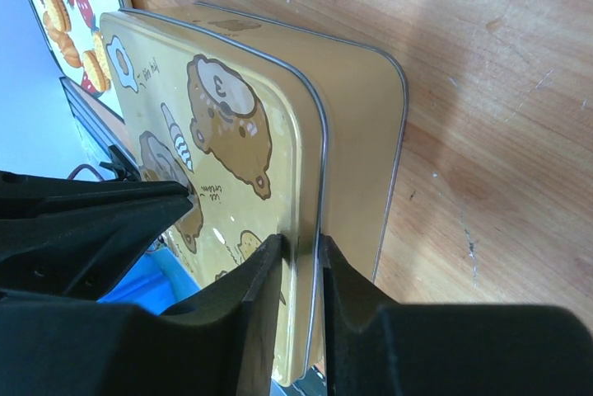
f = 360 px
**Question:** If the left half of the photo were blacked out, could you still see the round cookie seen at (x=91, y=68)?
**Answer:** no

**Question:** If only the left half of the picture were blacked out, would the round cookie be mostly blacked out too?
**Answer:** yes

